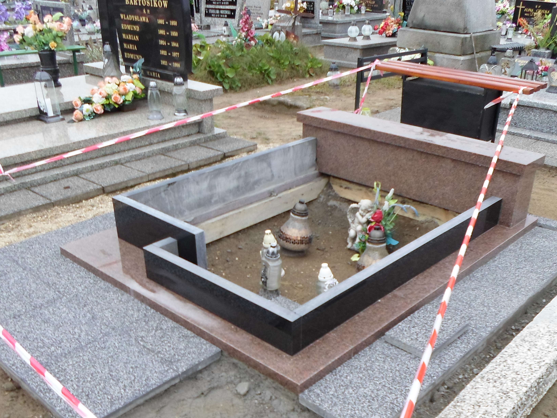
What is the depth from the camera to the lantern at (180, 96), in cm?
546.5
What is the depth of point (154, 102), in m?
4.490
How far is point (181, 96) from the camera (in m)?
5.407
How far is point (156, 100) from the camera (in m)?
4.490
